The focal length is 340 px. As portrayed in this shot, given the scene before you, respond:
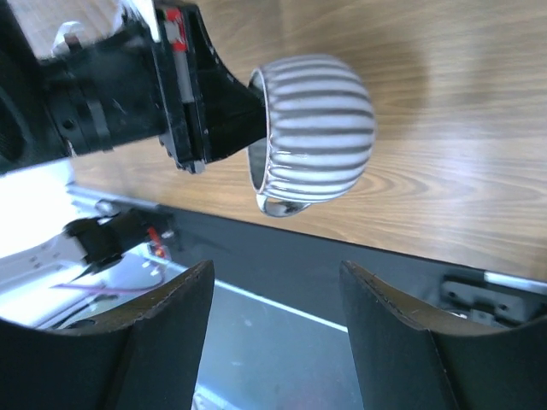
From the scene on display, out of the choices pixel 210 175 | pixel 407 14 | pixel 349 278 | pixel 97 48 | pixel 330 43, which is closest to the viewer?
pixel 349 278

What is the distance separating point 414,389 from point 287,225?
13.62 inches

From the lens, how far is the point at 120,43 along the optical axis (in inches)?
7.39

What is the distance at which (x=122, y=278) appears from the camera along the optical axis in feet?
2.616

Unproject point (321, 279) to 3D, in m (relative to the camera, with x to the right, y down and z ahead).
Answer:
(0.055, 0.089, 0.414)

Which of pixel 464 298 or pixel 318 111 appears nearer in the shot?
pixel 318 111

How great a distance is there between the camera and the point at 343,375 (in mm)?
460

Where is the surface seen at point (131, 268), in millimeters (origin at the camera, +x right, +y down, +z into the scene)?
(-327, 136, 742)

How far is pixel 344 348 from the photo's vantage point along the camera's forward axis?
1.438ft

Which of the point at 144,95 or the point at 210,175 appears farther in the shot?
the point at 210,175

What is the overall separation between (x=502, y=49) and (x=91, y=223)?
563 millimetres

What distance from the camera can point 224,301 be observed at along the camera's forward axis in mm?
568

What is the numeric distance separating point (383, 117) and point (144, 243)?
0.529m

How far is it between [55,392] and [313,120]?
0.601 feet

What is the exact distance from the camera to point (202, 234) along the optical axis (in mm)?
529

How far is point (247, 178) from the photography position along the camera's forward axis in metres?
0.427

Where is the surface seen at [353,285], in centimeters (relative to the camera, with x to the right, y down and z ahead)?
(2.8, 2.9, 12.3)

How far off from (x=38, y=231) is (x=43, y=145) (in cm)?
70.7

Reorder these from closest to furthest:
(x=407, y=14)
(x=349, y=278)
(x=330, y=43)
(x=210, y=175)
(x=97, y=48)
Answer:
1. (x=349, y=278)
2. (x=97, y=48)
3. (x=407, y=14)
4. (x=330, y=43)
5. (x=210, y=175)

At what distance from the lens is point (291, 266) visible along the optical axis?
0.438m

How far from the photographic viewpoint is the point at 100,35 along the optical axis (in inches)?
18.72

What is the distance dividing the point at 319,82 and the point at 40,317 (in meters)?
0.888

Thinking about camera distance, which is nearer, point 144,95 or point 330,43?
point 144,95
